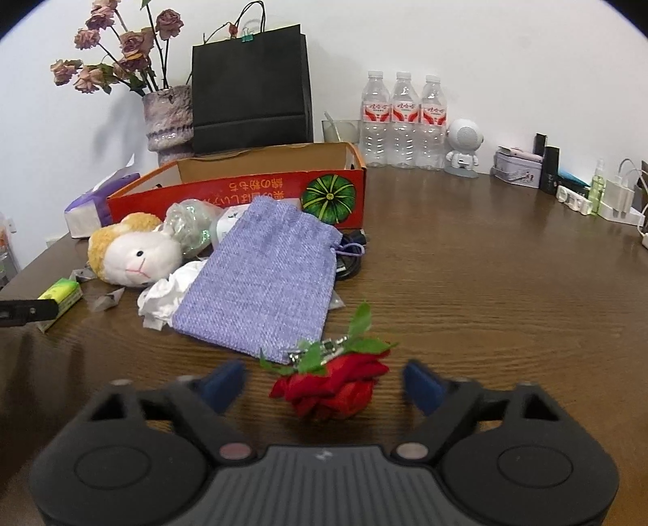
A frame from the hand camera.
Give me the range from the camera to the black paper bag at (248, 87). Use a full sentence.
=> In camera coordinates, the black paper bag at (248, 87) has a depth of 19.5 inches.
What is the depth value of the red fabric rose at (330, 388)? Use a full sentence.
=> The red fabric rose at (330, 388) sits 4.7 inches from the camera.
I want to know how far the brown wooden table at (506, 283) is from the camera. Use a full sentence.
=> The z-distance from the camera to the brown wooden table at (506, 283) is 9.5 inches.
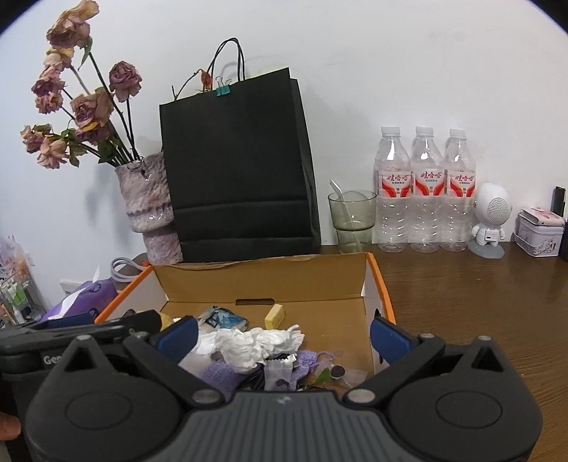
Give me the range from the camera to pixel (185, 192). Use a full sentence.
=> In camera coordinates, pixel (185, 192) has a depth of 17.1 inches.
What is the depth value of the crumpled tissue at (256, 343)? Use a full sentence.
=> The crumpled tissue at (256, 343) sits 8.3 inches from the camera.
I want to know how far pixel (473, 331) is from the camera. Use a full sentence.
=> The z-distance from the camera to pixel (473, 331) is 9.9 inches.
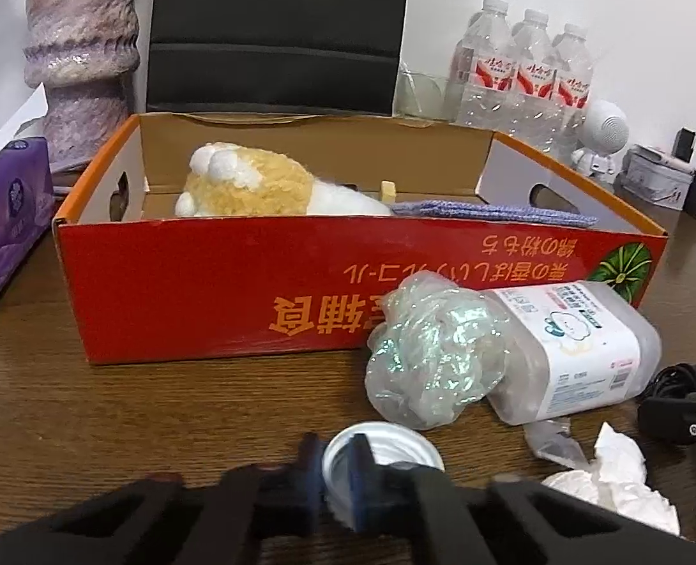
Give me the range from the camera to pixel (124, 258). Use a full sentence.
=> In camera coordinates, pixel (124, 258) has a depth of 6.7 inches.
What is the depth value of the mottled purple vase at (81, 52)? Use a full sentence.
=> The mottled purple vase at (81, 52) sits 15.1 inches from the camera.
I want to know how far the red cardboard box at (225, 288) is from the camera. Use a full sentence.
=> The z-distance from the camera to the red cardboard box at (225, 288) is 7.4 inches.
